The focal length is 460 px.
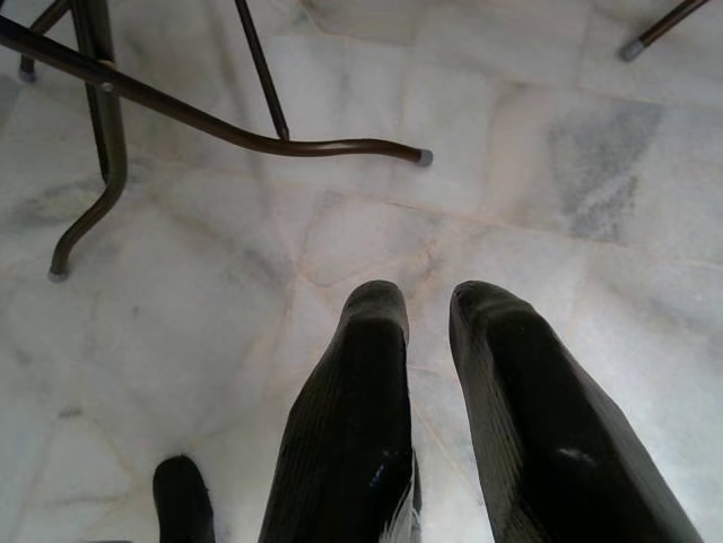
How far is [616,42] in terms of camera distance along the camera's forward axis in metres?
0.80

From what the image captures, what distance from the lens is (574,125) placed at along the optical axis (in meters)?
0.75

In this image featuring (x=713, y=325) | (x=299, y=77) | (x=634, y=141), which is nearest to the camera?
(x=713, y=325)

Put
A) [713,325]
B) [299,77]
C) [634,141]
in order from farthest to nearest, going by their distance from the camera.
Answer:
[299,77] > [634,141] > [713,325]

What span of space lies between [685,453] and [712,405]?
76 millimetres

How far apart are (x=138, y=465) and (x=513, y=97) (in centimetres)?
84.1

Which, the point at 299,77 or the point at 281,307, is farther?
the point at 299,77

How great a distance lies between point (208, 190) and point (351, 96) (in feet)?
1.00

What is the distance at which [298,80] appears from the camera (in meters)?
0.84

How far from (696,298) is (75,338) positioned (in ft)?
3.15

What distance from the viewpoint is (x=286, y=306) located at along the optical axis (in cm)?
70.8

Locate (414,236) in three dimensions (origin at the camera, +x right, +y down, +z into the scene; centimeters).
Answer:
(8.0, -4.5, 71.5)

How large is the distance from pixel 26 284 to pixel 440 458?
0.75 meters

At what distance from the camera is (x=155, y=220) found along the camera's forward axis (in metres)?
0.80

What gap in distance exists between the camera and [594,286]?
669 millimetres

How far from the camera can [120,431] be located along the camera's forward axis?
68.4cm

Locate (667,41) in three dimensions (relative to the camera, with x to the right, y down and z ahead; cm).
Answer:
(53.0, -39.1, 79.2)

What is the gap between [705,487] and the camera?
1.935 ft

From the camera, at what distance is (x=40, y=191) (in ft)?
2.77

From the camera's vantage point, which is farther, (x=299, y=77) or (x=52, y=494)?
(x=299, y=77)

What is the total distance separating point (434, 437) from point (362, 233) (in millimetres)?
321

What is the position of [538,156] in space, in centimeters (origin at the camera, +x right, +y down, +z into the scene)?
(28.4, -17.7, 73.7)

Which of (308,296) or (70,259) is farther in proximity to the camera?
(70,259)
